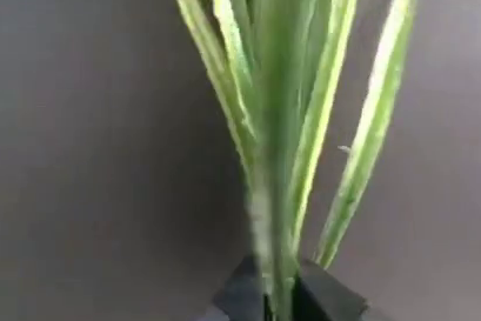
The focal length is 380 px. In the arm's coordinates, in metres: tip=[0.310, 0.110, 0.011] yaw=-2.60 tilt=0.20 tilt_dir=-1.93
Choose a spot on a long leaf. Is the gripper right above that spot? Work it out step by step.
Long leaf: pixel (386, 75)
Going straight down, the gripper lands at: (275, 250)
Error right in the image ≈ 0.033 m
Error up in the image ≈ 0.055 m
Image right, in the arm's axes = (cos(yaw), sin(yaw)) = (cos(-2.60), sin(-2.60)) = (-0.857, -0.516)
Image up, in the arm's axes = (-sin(yaw), cos(yaw)) = (0.516, -0.857)
Move = error right × image right + error up × image up = 0.033 × (-0.857, -0.516) + 0.055 × (0.516, -0.857) = (0.000, -0.064) m
Target = tip + move = (0.310, 0.110) + (0.000, -0.064) = (0.310, 0.046) m
Distance to move = √(0.000² + (-0.064)²) = 0.064 m
Lined up (within 0.02 m)? 0.064 ≥ 0.02, so no
